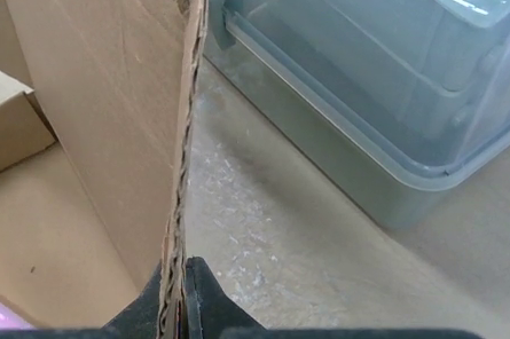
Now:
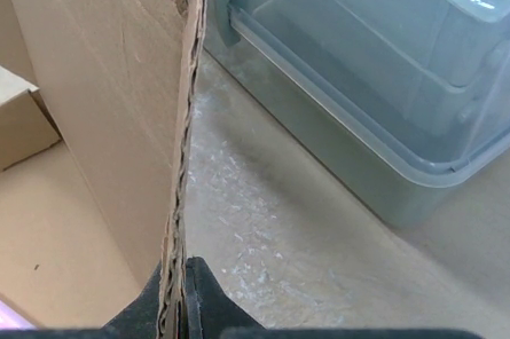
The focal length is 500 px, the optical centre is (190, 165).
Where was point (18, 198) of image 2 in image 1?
[13, 201]
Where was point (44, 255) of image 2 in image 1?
[38, 259]
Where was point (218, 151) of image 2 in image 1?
[213, 154]
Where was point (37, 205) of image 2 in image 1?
[31, 208]
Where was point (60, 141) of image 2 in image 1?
[55, 143]
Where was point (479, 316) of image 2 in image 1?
[473, 318]
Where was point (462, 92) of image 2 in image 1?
[456, 96]
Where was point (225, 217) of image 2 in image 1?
[220, 219]
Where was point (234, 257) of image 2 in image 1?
[229, 259]
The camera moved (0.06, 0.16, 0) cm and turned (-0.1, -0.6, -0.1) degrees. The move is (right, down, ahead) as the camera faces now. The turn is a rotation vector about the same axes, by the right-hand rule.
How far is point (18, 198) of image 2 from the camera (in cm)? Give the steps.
Same point in image 1: (13, 201)
Lens distortion: small
With the camera's turn undone = (13, 201) rotated by (0.1, 0.6, 0.1) degrees = (19, 200)
Disparity in y = 200 - 198 = 2 px, too small to triangulate
Depth ~ 42.0 cm
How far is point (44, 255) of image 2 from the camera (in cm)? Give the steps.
Same point in image 1: (38, 259)
Lens distortion: small
With the camera's turn undone = (38, 259) rotated by (0.1, 0.6, 0.1) degrees = (44, 258)
Disparity in y = 258 - 255 = 3 px, too small to triangulate
Depth ~ 39.0 cm
